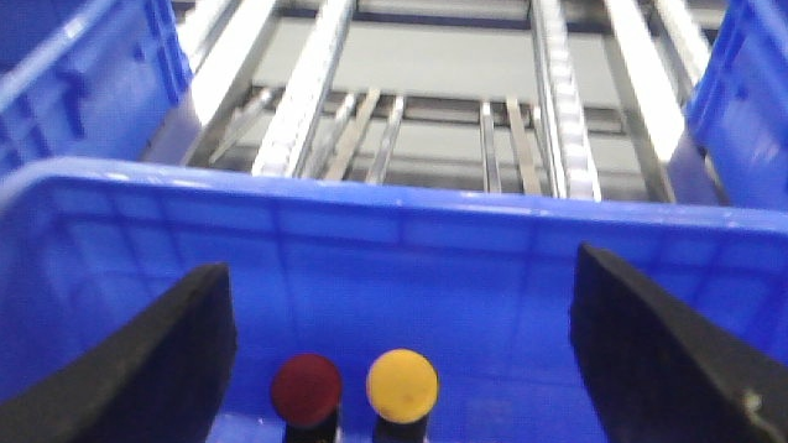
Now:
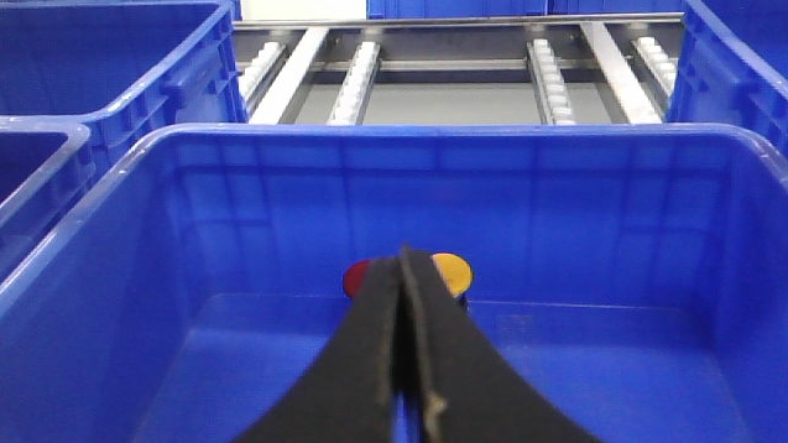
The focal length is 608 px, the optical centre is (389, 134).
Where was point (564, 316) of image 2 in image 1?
[549, 403]
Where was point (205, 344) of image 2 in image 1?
hidden
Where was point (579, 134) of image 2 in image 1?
[594, 218]
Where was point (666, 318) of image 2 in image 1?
hidden
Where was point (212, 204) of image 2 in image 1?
[109, 257]
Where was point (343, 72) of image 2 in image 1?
[314, 10]
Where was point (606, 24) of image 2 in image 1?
out of view
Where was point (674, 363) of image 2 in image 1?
out of view
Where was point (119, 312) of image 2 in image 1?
out of view
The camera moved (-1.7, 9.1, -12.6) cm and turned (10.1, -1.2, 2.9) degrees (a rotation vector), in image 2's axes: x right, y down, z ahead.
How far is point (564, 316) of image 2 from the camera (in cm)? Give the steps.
In image 1: (549, 403)
Lens distortion: small
Without the rotation = (549, 403) rotated by (-10.1, 1.2, -2.9) degrees = (598, 536)
Shift in y = 536 - 316 = 220 px
Pixels from centre = 536 - 134 = 402 px
Depth = (focal length * move down - pixels from centre * move ahead) / shift = (608 * 9.1 - 402 * (-12.6)) / 220 = (5532.8 - (-5065.2)) / 220 = 10598 / 220 = 48.2 cm
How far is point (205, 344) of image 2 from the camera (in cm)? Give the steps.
In image 1: hidden, so can't triangulate
Depth: about 48.0 cm
